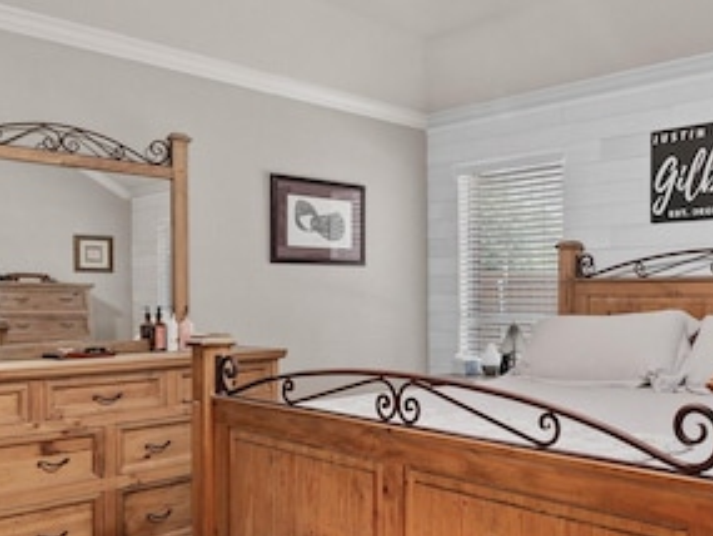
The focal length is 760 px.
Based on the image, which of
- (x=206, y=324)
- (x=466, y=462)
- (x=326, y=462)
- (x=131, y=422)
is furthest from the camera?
(x=206, y=324)

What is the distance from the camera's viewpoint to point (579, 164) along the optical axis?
13.9ft

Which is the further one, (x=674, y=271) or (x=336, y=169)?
(x=336, y=169)

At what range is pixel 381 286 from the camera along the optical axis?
491 centimetres

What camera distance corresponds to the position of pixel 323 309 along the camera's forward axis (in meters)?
4.64

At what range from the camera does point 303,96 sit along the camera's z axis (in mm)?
4573

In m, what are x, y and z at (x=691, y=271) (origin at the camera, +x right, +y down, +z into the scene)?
(1.71, 0.02, 3.66)

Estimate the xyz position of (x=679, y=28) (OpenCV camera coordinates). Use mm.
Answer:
(1572, -1178, 3533)

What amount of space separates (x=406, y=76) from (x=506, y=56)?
0.72m

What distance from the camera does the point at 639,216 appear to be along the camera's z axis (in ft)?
12.8

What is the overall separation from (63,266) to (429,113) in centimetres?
244

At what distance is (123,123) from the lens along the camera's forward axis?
3.98 m

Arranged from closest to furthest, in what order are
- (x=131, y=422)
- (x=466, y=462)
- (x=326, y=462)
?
1. (x=466, y=462)
2. (x=326, y=462)
3. (x=131, y=422)

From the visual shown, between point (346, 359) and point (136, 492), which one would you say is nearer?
point (136, 492)

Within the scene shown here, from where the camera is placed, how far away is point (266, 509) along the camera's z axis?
254 centimetres

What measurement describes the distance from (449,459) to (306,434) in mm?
612

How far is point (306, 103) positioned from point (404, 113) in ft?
2.37

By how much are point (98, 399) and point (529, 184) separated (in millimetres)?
2586

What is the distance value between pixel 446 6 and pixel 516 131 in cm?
88

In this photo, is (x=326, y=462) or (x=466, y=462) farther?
(x=326, y=462)

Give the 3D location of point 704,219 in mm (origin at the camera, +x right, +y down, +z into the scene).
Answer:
(1750, -252, 3606)

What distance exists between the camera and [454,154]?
16.4 ft

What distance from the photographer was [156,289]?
13.1 ft
